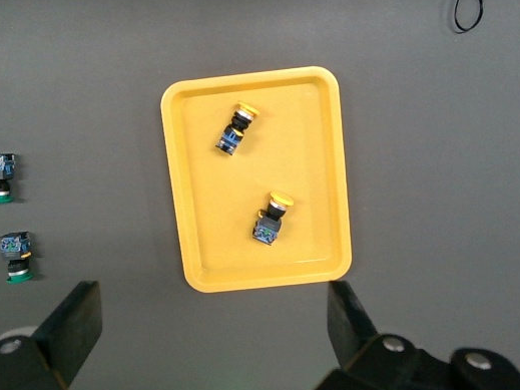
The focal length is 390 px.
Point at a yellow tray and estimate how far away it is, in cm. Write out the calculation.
Position in the image: (291, 148)
Edges: (247, 74), (268, 285)
Span in the image = sqrt((268 - 247)^2 + (285 - 74)^2) = 212 px
Physical span ≈ 33.0 cm
Depth = focal length * physical span / span in the image = 390 * 33.0 / 212 = 60.7 cm
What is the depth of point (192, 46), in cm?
59.6
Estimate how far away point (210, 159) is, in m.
0.617
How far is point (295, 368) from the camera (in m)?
0.663
